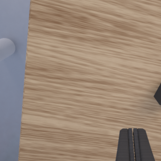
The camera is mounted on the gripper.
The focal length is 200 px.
pixel [119, 96] depth value (inches) ... 9.2
closer to camera (pixel [19, 81] vs pixel [147, 113]) ... pixel [147, 113]
distance from camera to pixel [78, 4] (inches) ... 7.9
pixel [7, 160] depth from viewpoint (inches) ... 54.0
